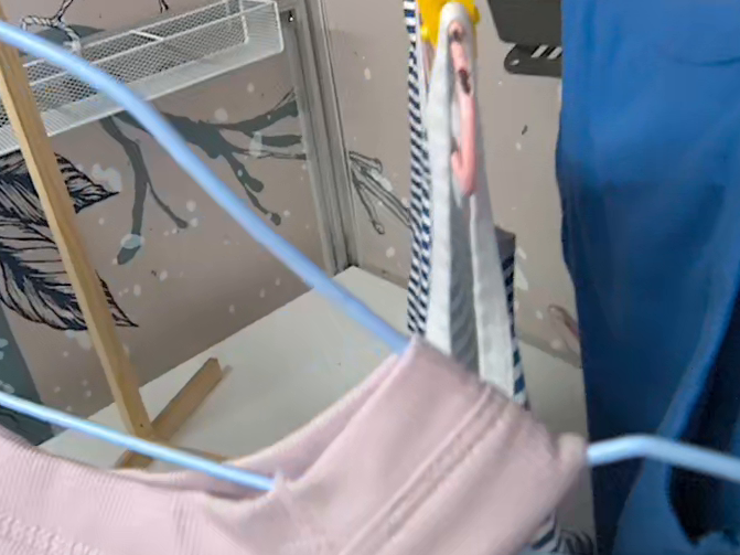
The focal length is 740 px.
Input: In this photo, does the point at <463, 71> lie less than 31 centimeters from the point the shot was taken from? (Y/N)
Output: Y
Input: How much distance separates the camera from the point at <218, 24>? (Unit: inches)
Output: 32.6 inches
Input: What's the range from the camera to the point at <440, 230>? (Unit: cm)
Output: 28.4 centimeters
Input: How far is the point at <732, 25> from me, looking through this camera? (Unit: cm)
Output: 29.5 centimeters
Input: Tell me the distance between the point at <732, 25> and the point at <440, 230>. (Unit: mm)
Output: 125 millimeters
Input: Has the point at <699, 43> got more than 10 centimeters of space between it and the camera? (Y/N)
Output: Y
